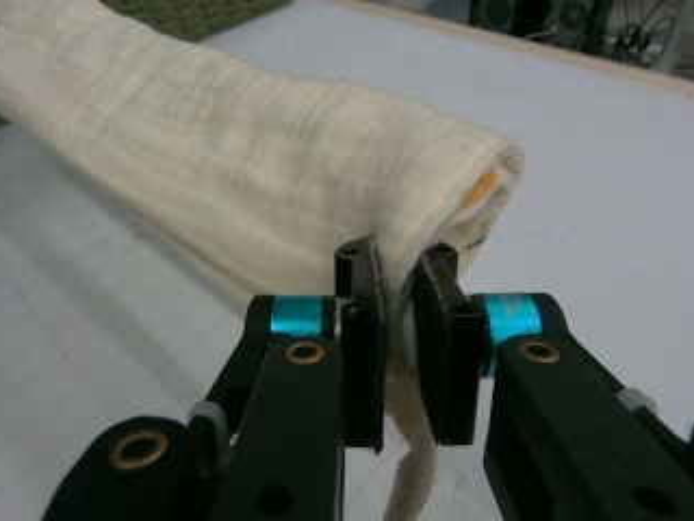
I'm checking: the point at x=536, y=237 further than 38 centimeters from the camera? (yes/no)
no
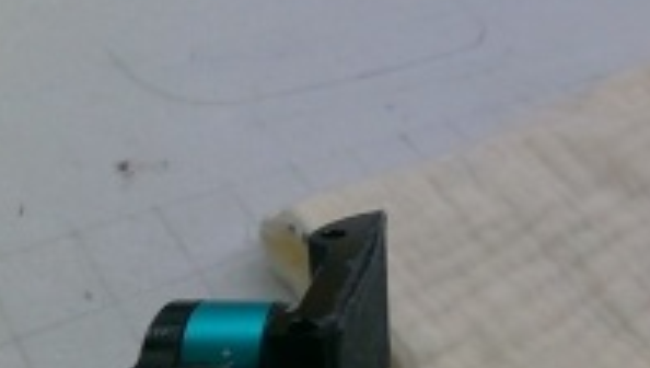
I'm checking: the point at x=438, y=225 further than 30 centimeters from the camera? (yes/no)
no
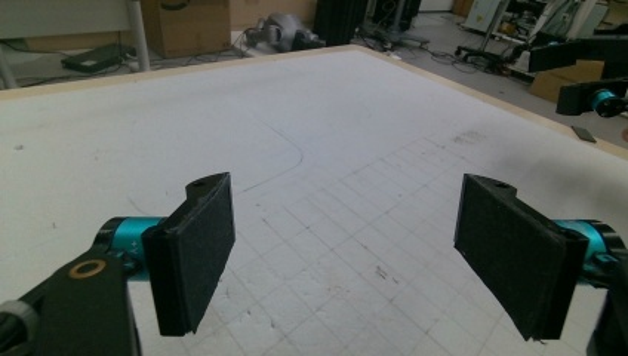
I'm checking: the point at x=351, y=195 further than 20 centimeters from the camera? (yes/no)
yes
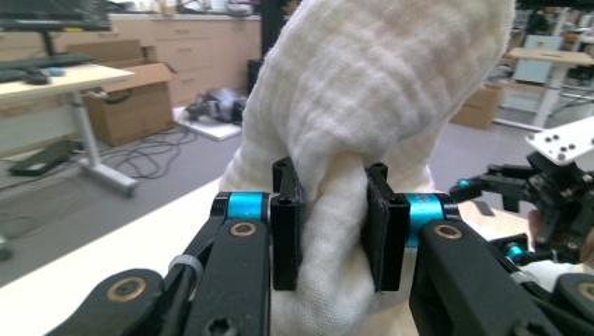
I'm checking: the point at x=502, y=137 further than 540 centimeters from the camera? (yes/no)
no
